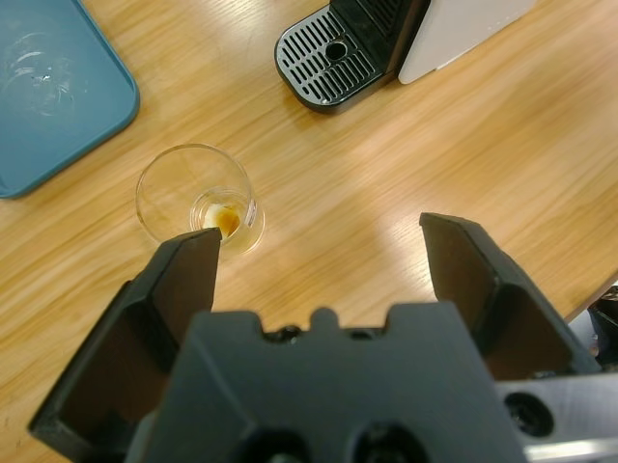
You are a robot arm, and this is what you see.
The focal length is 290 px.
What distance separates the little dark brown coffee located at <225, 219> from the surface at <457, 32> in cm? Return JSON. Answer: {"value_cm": 25.2}
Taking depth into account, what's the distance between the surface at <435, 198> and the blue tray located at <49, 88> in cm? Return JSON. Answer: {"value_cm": 37.9}
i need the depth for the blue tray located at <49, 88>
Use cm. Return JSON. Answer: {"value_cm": 26.2}
